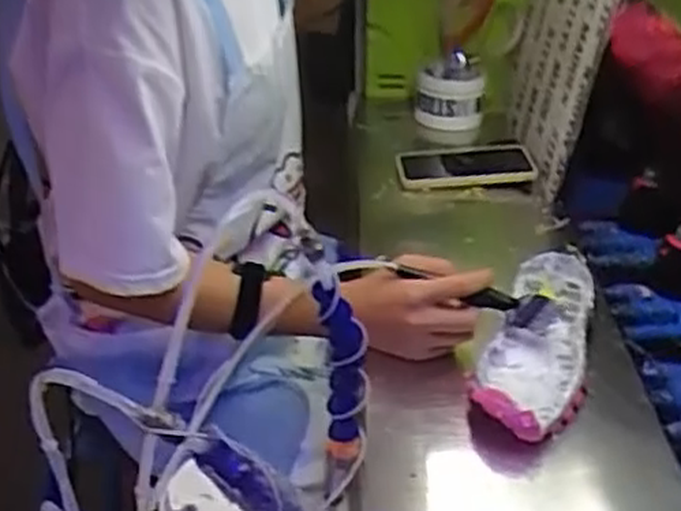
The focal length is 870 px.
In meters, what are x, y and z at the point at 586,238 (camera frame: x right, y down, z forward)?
(0.306, -0.021, 1.066)

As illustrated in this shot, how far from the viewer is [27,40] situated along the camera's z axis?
0.78 metres

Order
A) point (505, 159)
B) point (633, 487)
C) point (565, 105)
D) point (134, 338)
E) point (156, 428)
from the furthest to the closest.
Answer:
point (505, 159)
point (565, 105)
point (134, 338)
point (633, 487)
point (156, 428)

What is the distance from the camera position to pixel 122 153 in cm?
71.6

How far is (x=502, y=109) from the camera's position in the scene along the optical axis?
129.3 centimetres

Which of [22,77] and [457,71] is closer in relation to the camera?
[22,77]

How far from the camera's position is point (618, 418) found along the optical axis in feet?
2.35

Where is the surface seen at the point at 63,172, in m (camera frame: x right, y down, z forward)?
(-0.250, -0.075, 0.795)

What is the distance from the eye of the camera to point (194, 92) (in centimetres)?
78.1

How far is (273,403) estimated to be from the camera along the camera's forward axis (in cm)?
92.0

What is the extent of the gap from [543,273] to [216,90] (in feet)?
1.22

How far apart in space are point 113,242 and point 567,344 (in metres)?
0.41

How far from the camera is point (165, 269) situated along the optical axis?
72.2cm

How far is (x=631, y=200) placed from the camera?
3.391 ft

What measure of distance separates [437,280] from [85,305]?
37.3 centimetres

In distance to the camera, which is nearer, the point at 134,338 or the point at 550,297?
the point at 550,297

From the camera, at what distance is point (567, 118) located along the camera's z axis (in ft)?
3.29

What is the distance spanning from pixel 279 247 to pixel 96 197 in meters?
0.30

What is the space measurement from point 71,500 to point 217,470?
16.6 centimetres

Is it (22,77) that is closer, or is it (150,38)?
(150,38)

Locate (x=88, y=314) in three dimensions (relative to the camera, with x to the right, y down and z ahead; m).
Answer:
(-0.257, 0.061, 0.896)

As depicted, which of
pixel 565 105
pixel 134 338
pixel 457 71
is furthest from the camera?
pixel 457 71

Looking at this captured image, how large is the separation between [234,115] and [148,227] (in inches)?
6.06
